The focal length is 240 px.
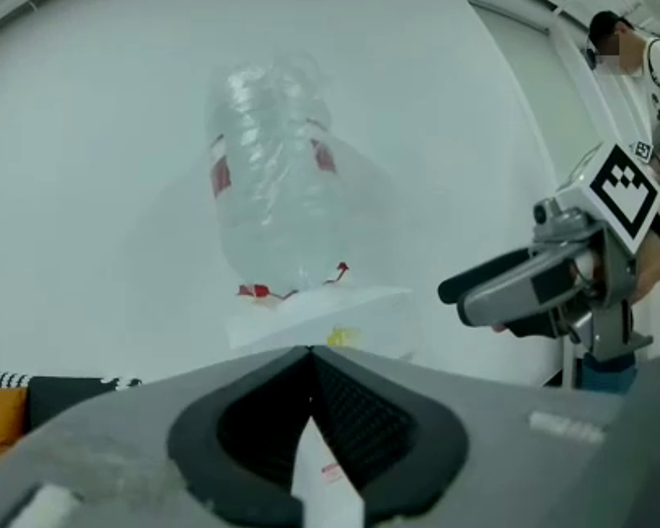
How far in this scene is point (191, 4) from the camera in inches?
24.49

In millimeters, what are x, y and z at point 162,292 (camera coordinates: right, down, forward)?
(-506, 103, 656)

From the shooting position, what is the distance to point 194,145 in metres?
0.663

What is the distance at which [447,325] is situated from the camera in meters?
0.840

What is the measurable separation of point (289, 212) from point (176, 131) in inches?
24.64

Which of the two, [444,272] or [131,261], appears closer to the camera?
[131,261]

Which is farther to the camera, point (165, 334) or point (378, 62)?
point (378, 62)

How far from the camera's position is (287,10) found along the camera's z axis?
711 millimetres

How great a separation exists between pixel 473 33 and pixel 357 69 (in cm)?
87.6

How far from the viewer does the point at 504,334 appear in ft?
2.974

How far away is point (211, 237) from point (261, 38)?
0.816 m

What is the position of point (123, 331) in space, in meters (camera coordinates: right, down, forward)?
(-0.650, 0.245, 0.634)

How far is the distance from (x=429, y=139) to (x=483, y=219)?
0.365m

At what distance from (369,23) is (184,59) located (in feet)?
2.687

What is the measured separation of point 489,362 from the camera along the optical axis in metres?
0.894

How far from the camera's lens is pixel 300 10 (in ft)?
2.369

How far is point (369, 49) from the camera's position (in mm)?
781

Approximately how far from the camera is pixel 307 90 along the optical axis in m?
0.407

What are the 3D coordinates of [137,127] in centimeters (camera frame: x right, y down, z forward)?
(-67.1, -45.9, 61.9)

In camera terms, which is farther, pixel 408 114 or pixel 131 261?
pixel 408 114

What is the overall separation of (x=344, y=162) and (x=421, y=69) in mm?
603
